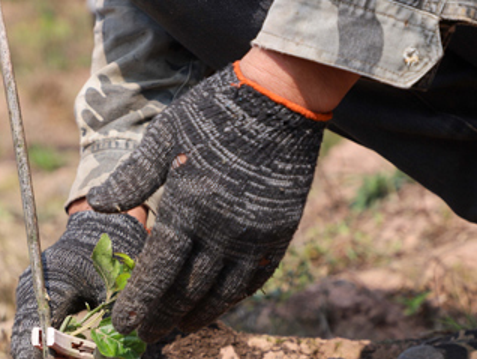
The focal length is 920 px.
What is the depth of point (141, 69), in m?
0.840
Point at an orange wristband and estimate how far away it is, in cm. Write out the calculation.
Pixel: (279, 98)
Opposite edges: (234, 69), (326, 120)
Span in pixels = √((326 − 234)² + (120 − 69)²) = 105 px
Actual span ≈ 7.0 cm
Distance from the camera = focal length × actual span / span in pixels = 920 × 7.0 / 105 = 61.3 cm
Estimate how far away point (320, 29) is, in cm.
59.5
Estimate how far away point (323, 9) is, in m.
0.596
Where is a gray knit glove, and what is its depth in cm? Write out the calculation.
Pixel: (212, 202)
Opposite edges: (146, 340), (263, 96)
Span in pixels = √((263 − 146)² + (340 − 96)²) = 271 px
Actual span ≈ 18.5 cm
Distance from the camera = focal length × actual span / span in pixels = 920 × 18.5 / 271 = 62.8 cm
